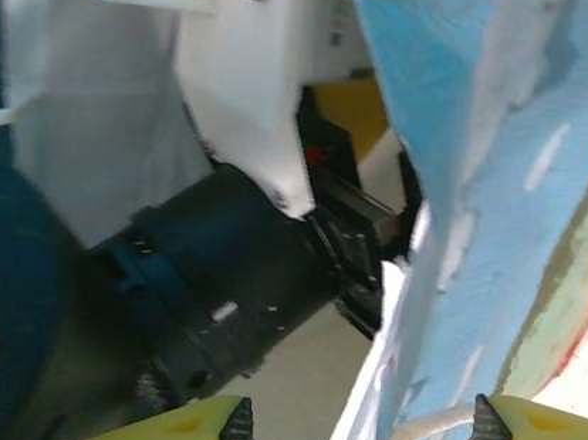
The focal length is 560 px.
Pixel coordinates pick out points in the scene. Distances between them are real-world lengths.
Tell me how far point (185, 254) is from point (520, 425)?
4.01 inches

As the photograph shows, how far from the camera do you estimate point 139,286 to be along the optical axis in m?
0.150

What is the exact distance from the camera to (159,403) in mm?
149

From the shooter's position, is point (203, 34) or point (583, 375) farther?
point (583, 375)

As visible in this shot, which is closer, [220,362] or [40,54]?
[220,362]

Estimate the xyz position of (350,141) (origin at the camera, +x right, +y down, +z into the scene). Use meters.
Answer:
(0.017, -0.024, 0.170)

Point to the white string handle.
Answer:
[431,420]

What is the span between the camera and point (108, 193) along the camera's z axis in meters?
0.221

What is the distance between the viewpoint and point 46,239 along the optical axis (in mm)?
84

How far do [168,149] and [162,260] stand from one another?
0.286 ft

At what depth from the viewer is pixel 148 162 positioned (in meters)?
0.227

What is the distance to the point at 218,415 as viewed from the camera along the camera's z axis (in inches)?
3.25

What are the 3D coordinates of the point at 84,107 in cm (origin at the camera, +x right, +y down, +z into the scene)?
(-7.2, -3.9, 20.1)

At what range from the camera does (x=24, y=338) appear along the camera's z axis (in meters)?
0.079

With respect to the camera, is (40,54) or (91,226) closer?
(40,54)

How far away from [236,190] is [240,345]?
44 mm

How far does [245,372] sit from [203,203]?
0.051 m

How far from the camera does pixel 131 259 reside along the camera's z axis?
0.153 meters
